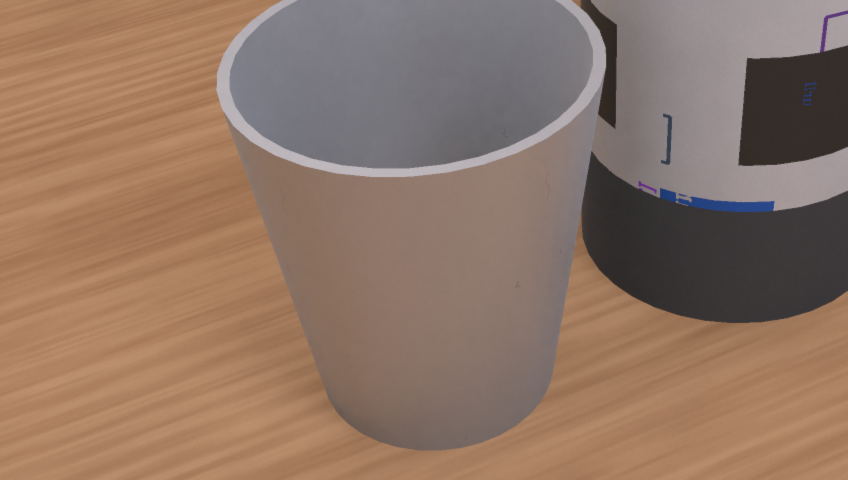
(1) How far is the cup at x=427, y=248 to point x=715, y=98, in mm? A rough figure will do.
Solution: 91
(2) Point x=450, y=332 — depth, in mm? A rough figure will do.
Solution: 344
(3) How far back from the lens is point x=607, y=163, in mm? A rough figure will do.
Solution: 401
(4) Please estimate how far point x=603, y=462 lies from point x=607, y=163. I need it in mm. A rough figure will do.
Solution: 84
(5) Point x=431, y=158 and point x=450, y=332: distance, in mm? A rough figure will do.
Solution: 73
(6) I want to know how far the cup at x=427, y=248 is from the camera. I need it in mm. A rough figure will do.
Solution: 322
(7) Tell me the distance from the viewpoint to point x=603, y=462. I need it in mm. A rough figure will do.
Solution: 372
